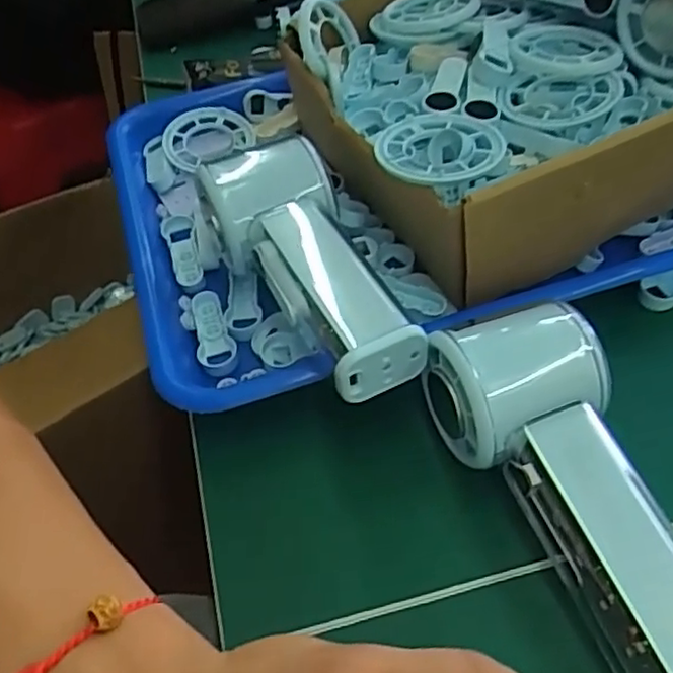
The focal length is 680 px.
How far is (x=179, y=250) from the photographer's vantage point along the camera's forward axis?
37.9cm

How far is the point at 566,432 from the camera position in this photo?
25.1cm

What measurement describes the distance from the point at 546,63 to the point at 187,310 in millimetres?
221

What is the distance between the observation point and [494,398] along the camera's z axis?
26.4 cm

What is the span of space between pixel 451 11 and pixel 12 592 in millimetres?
349

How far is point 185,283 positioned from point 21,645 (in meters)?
0.210

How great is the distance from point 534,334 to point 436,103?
12.9 cm

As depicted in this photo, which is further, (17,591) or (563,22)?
(563,22)

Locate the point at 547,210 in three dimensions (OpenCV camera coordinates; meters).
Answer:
(0.091, -0.054, 0.292)

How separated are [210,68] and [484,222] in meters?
0.264

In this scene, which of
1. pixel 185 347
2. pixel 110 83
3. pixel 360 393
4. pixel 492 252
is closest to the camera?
pixel 360 393

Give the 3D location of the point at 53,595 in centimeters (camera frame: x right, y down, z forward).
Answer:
(-8.0, 7.3, 19.2)

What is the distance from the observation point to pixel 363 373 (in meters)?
0.267

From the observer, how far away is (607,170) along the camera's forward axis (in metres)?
0.289

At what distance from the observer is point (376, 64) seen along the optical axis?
375 millimetres

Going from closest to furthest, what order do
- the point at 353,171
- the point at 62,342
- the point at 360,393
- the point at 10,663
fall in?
the point at 10,663
the point at 360,393
the point at 353,171
the point at 62,342

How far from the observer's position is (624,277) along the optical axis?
0.317m

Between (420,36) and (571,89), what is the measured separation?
0.302 ft

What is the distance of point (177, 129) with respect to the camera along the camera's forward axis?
43.5cm

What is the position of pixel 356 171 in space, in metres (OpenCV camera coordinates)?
(0.011, -0.089, 0.367)

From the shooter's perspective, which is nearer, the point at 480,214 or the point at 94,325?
the point at 480,214

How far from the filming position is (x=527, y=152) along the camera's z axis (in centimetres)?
31.7
